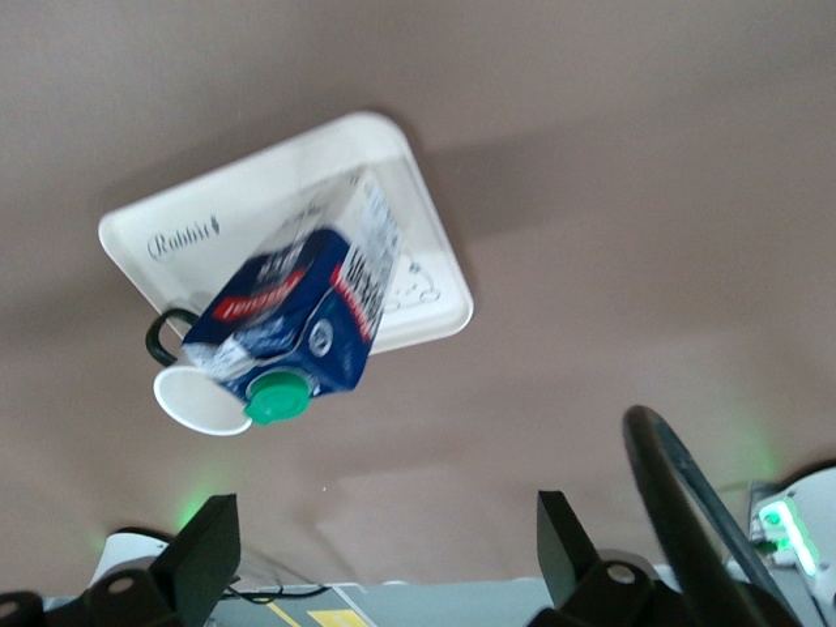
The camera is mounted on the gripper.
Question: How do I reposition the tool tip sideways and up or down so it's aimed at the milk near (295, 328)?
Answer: It needs 52 mm to the left and 42 mm up.

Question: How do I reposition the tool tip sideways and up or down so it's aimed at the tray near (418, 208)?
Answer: It needs 11 mm to the right and 118 mm up.

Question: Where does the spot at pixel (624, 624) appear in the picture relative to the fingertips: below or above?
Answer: In the picture, the spot at pixel (624, 624) is below the fingertips.

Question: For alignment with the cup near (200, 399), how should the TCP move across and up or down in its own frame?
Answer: To line the gripper up with the cup near (200, 399) in its own frame, it should move 211 mm to the left and 66 mm down.

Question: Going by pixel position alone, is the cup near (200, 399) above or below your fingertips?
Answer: In the shot, the cup near (200, 399) is above the fingertips.

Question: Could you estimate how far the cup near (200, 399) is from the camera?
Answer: It's roughly 514 mm from the lens.

